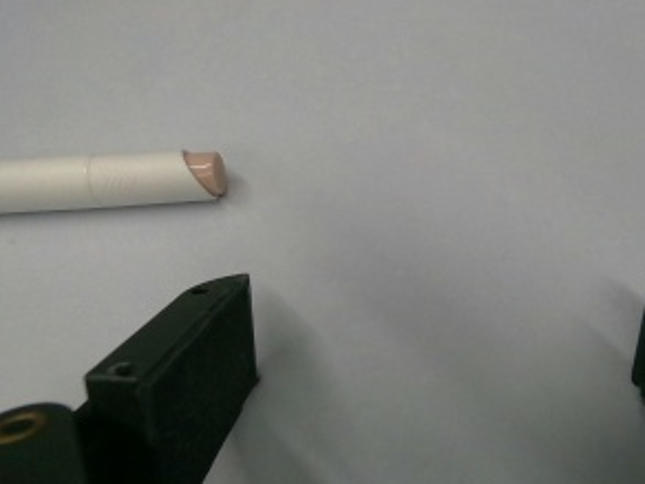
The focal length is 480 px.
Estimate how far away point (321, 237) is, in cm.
11.7
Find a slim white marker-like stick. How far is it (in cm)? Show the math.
Pixel: (73, 182)
Edges: (75, 157), (79, 208)
Size in the image = sqrt((79 - 75)^2 + (208 - 157)^2) = 51 px
Actual size: about 1.2 cm
Depth = focal length * actual size / size in the image = 480 * 1.2 / 51 = 11.3 cm
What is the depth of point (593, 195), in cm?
12.4
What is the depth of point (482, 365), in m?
0.102
